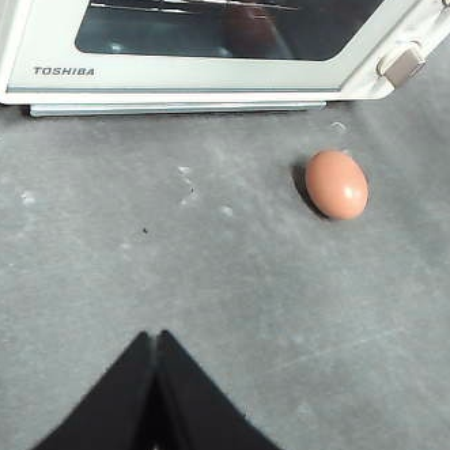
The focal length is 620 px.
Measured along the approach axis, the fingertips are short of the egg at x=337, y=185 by 0.344 m.
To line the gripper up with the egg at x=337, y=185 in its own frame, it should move 0.139 m right and 0.086 m down.
